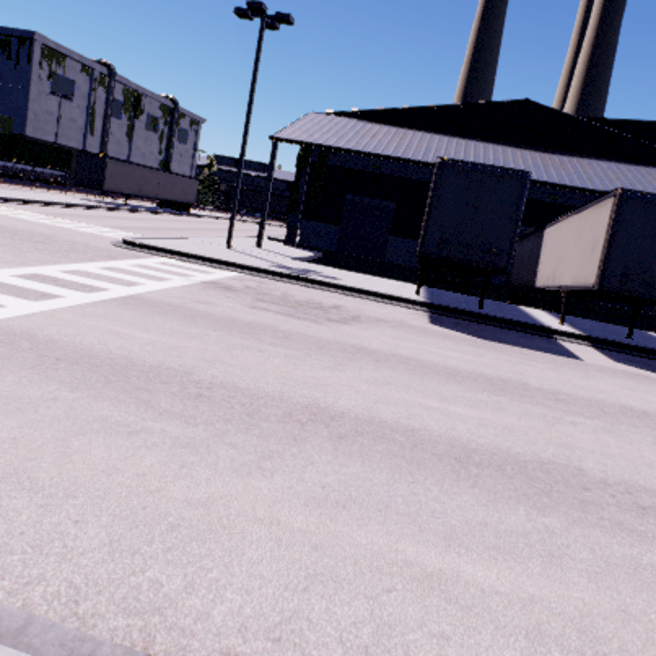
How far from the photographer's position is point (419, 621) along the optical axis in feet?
11.1

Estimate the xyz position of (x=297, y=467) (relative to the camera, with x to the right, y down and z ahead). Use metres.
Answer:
(-0.29, 1.30, 5.03)

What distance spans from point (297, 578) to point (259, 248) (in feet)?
76.4

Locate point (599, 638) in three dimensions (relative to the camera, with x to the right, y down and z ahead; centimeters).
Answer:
(178, 202, 351)

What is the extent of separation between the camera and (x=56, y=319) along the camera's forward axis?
8352mm

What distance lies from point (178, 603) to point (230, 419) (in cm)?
274

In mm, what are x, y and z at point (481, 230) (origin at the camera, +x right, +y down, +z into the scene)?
(4319, -2791, 14412)

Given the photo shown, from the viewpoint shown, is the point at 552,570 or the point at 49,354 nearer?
the point at 552,570

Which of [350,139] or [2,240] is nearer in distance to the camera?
[2,240]

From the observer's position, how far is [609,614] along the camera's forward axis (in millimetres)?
3766

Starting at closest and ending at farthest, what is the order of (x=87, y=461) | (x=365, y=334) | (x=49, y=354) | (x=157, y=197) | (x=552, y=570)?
1. (x=552, y=570)
2. (x=87, y=461)
3. (x=49, y=354)
4. (x=365, y=334)
5. (x=157, y=197)

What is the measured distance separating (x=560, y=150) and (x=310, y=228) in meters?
14.8

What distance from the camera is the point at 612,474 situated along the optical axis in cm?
627

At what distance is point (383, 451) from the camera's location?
5731 mm

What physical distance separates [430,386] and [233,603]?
18.8ft

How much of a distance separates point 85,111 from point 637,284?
69455 millimetres

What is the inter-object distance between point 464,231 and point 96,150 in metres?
67.9

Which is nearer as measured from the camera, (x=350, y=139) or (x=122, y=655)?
(x=122, y=655)

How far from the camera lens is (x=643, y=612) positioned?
3.85 m

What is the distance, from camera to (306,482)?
15.7 ft

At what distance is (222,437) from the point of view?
212 inches

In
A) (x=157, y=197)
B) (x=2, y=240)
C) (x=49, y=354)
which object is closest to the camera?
(x=49, y=354)

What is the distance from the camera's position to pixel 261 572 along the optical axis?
3559mm
